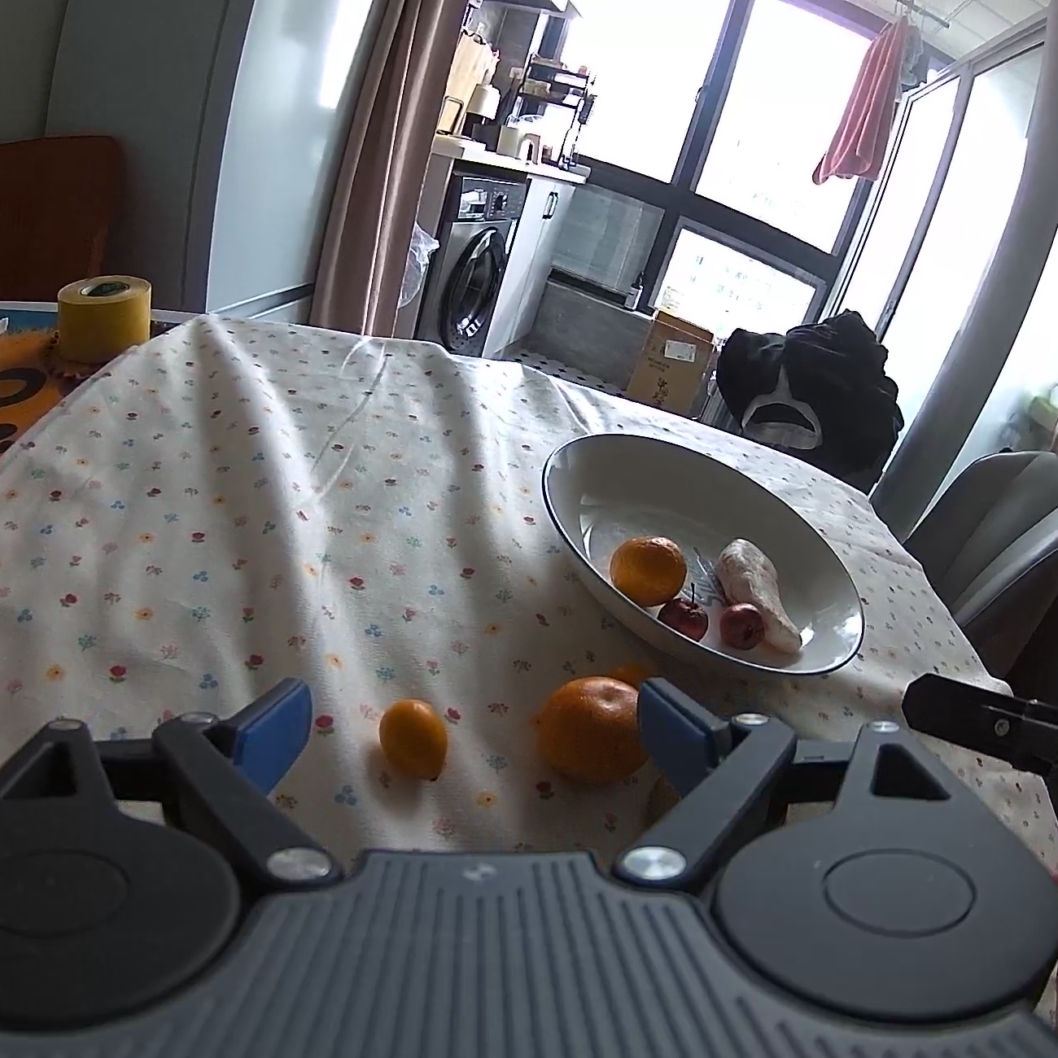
**Question:** Would the peeled pomelo wedge appear on the left or right if this photo were shown unmirrored?
**Answer:** Right.

**Question:** In a pixel editor, which arrow, left or right, would you hold to drag a marker placed on the yellow tape roll over to the peeled pomelo wedge?
**Answer:** Right.

**Question:** If this photo were flipped top to bottom, which half would the yellow tape roll appear in, left or right?
**Answer:** Left.

